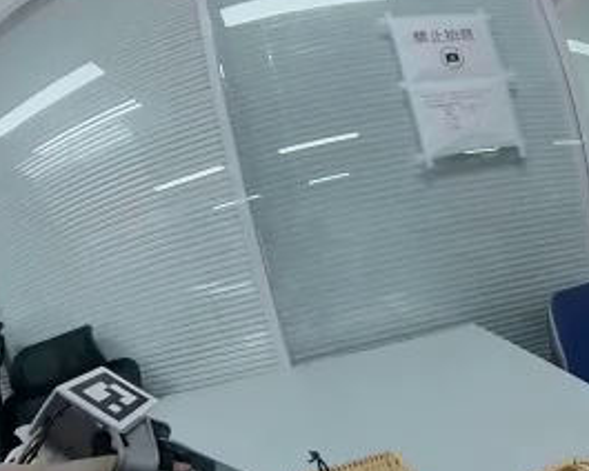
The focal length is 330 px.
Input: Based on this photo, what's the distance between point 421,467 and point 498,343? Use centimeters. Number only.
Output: 47.8
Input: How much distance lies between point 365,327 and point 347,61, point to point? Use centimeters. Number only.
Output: 80.9
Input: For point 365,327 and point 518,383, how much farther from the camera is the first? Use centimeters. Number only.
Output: 48.0
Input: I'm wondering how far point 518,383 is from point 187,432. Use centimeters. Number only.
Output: 69.4
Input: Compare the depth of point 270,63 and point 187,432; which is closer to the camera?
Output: point 187,432
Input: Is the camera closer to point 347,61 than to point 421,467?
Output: No
